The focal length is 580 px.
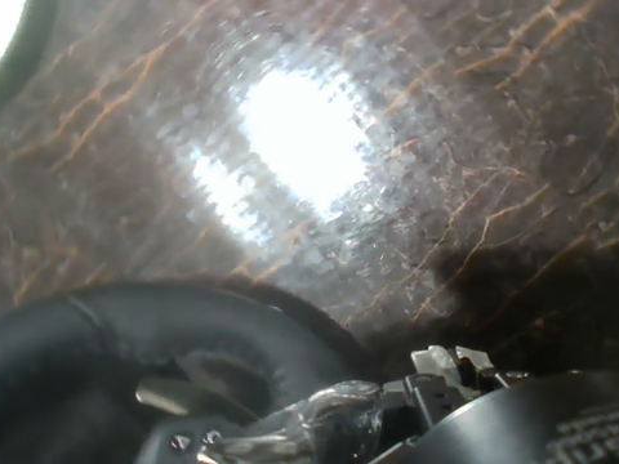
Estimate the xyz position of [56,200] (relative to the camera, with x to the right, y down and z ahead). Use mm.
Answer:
(-168, -21, 403)

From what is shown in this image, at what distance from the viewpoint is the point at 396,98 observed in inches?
14.85

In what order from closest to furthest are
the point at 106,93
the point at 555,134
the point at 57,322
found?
the point at 57,322
the point at 555,134
the point at 106,93

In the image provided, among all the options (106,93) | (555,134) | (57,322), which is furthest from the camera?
(106,93)

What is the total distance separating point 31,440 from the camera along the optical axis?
0.299 meters

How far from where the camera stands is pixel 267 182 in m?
0.389

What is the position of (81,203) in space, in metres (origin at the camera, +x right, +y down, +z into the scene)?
(-0.151, -0.019, 0.402)

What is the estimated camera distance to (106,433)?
31.3 cm

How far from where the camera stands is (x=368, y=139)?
38.1cm

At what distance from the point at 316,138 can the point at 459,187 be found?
99mm

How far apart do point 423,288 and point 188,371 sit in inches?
6.54

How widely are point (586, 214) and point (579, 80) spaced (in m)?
0.086

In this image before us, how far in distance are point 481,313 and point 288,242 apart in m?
0.137

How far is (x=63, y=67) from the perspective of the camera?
0.397 metres

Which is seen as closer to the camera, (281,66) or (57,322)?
(57,322)

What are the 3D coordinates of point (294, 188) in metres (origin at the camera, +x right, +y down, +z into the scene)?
(-0.010, -0.029, 0.388)

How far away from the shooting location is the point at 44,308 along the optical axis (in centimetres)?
24.8

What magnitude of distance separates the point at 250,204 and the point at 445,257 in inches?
5.27

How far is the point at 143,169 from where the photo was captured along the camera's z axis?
396mm

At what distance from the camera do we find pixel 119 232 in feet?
1.314

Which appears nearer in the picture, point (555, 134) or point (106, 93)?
point (555, 134)

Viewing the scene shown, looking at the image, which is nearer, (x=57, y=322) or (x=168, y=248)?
(x=57, y=322)

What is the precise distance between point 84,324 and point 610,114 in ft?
1.079
